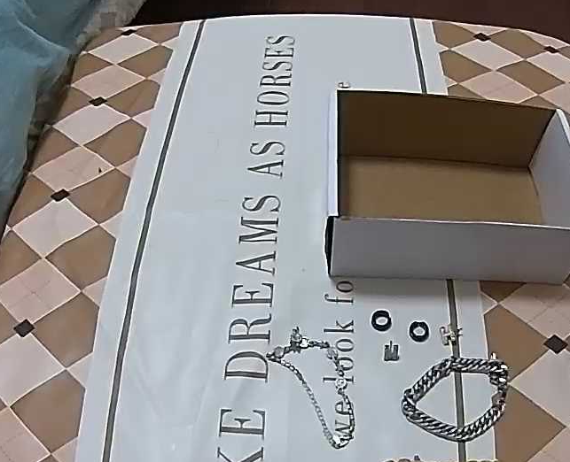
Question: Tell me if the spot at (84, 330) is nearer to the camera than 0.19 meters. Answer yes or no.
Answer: no

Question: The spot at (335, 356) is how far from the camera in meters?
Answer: around 0.345 meters

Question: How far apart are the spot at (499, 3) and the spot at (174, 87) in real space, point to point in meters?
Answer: around 1.275 meters

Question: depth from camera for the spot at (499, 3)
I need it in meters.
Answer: around 1.413 meters

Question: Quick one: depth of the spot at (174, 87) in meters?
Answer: around 0.509 meters

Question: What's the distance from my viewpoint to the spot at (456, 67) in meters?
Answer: around 0.517 meters

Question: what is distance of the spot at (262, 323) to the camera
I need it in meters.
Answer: around 0.361 meters

